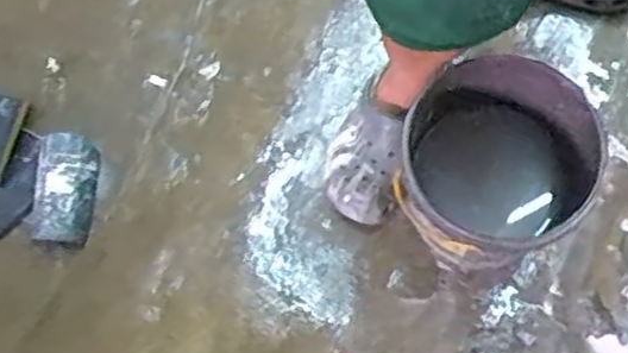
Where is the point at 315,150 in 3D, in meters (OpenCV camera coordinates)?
(0.003, -0.039, 1.162)

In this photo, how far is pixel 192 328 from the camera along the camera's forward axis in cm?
104.8

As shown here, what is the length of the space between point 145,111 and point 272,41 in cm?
22.1

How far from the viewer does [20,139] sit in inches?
44.76

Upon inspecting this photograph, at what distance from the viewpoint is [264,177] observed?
116.4cm

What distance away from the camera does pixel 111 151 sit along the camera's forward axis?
115.6 cm

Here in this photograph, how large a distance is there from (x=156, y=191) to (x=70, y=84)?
0.718 ft

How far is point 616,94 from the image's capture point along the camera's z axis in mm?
1143

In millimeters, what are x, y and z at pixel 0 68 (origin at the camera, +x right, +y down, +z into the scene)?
(-465, -161, 1168)

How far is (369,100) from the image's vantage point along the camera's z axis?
1090mm

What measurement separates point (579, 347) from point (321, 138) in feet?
1.530

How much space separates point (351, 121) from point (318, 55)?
157 millimetres

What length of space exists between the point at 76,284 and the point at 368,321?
399 mm

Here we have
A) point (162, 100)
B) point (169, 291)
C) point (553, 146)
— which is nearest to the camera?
point (553, 146)

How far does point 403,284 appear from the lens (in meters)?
1.074

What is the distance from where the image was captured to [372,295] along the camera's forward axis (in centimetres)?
107.4

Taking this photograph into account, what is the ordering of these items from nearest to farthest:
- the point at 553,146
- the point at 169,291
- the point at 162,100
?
the point at 553,146, the point at 169,291, the point at 162,100

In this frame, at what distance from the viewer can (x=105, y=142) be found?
1160 mm

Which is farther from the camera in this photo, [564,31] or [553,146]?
[564,31]

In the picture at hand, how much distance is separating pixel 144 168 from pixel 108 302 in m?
0.214

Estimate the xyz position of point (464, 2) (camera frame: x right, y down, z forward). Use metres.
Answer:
(0.123, -0.142, 0.635)

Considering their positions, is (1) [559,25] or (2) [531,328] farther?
(1) [559,25]
